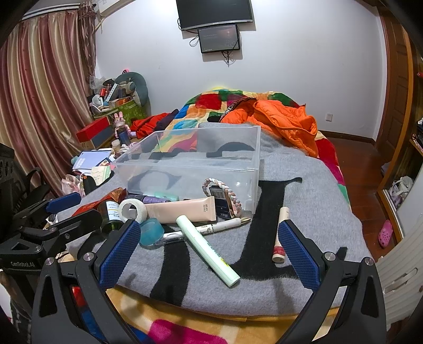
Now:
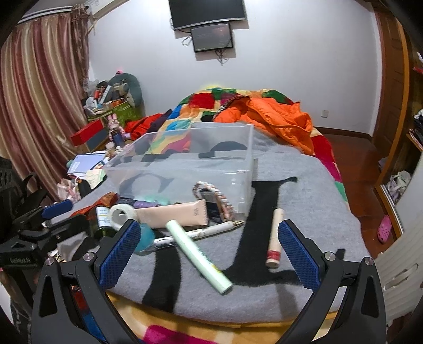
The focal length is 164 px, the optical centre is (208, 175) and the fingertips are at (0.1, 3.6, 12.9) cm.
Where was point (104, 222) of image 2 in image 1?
[113, 216]
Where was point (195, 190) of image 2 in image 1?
[205, 187]
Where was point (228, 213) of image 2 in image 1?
[236, 209]
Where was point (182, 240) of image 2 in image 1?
[191, 234]
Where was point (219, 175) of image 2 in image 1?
[227, 173]
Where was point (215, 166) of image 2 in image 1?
[223, 165]
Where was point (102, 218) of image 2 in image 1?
[111, 212]
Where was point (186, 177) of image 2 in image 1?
[194, 175]
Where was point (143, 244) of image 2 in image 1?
[152, 238]
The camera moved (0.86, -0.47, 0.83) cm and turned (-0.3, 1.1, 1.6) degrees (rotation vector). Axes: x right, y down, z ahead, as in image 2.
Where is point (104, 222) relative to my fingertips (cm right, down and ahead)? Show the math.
In image 1: (113, 216)
Lens distortion: too large to triangulate
Depth by eye ≈ 18.7 cm
Right of the camera ≈ -14.4 cm
Down from the camera ≈ 6.5 cm
Offset = (right, down, depth) − fingertips = (-14.4, 6.5, 18.7) − (0.1, 3.6, 12.9) = (-14.5, 2.9, 5.8) cm
Between the fingers? no
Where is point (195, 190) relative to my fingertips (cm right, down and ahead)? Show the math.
In image 1: (205, 187)
Lens distortion: small
With the camera's turn undone = (205, 187) rotated by (0.3, -1.1, -1.6) degrees = (202, 186)
Shift in x = 202 − 195 = 7 px, too small to triangulate
Depth by eye ≈ 22.1 cm
Right of the camera = (x − centre x) × depth ÷ focal length = (195 − 208) × 22.1 ÷ 164 = -1.8 cm
Down from the camera = (y − centre y) × depth ÷ focal length = (190 − 175) × 22.1 ÷ 164 = 2.0 cm
Offset = (right, down, depth) − fingertips = (-1.8, 2.0, 22.1) − (0.1, 3.6, 12.9) = (-1.9, -1.6, 9.2) cm
Between the fingers? no
